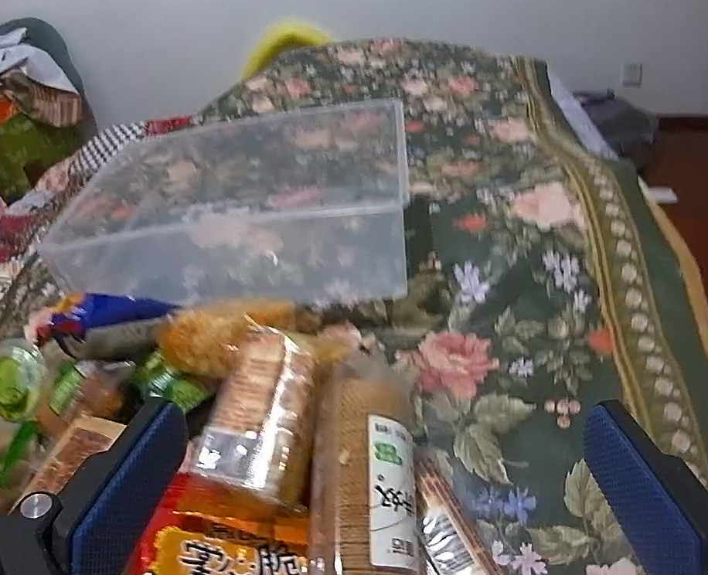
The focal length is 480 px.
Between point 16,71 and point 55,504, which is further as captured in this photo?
point 16,71

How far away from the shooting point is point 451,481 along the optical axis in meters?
0.203

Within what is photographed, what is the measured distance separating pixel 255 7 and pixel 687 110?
69.98 inches

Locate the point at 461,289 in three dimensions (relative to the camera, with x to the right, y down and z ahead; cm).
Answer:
(6.8, 0.1, 29.8)

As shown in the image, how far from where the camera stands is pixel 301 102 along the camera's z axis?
700 mm

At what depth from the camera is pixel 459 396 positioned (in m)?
0.237

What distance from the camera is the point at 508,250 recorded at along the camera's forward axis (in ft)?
0.992

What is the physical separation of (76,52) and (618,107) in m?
2.039

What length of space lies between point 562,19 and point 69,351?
1771 mm

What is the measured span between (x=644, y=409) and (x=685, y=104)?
2.006 meters

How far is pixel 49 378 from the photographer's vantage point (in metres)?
0.242

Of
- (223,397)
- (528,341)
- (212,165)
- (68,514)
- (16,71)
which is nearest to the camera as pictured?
(68,514)

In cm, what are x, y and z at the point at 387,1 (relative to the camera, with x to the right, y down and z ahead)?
(10.3, -97.1, 141.9)

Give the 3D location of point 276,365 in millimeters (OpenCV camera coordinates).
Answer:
(-33, 34, 202)

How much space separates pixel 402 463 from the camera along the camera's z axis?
173 mm

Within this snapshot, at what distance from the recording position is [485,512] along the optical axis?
0.188 m

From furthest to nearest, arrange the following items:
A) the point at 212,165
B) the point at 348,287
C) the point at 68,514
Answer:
the point at 212,165 → the point at 348,287 → the point at 68,514

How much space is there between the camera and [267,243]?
0.892 ft

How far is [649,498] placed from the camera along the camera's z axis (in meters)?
0.072

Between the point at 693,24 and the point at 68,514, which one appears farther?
the point at 693,24

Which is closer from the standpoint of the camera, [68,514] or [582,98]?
[68,514]

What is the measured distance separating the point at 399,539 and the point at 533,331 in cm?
16.0

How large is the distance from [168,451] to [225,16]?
173.2 centimetres
